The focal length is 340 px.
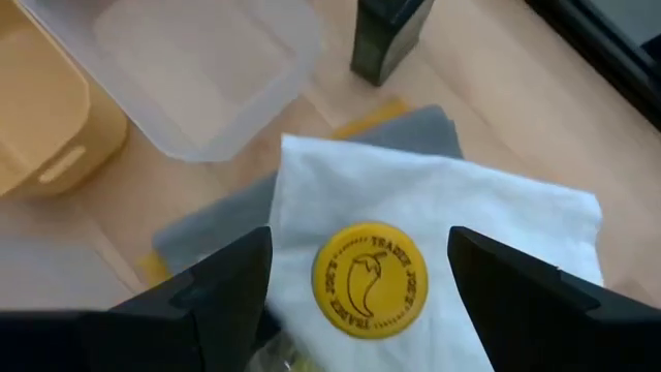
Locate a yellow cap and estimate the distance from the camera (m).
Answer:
(371,279), 0.129 m

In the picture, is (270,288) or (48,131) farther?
(48,131)

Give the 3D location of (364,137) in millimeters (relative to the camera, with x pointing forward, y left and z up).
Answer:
(244, -25, 36)

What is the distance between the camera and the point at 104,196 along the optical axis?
0.855 feet

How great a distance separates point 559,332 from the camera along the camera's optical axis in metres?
0.06

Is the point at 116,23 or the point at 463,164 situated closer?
the point at 463,164

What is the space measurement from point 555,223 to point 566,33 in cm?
15.7

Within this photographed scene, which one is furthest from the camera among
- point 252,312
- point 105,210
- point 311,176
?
point 105,210

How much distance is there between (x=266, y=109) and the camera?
10.59 inches

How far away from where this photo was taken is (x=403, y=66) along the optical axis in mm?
273

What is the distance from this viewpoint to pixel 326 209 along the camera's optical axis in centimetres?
23.9

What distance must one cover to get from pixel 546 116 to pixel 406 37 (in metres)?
0.14

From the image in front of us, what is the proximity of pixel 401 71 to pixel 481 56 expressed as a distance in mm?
68

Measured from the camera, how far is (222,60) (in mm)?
275

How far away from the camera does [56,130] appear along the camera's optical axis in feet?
0.87

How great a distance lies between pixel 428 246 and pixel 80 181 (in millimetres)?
269

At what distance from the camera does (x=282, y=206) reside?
23.5 cm

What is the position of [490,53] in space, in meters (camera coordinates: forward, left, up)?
(0.273, -0.132, 0.110)
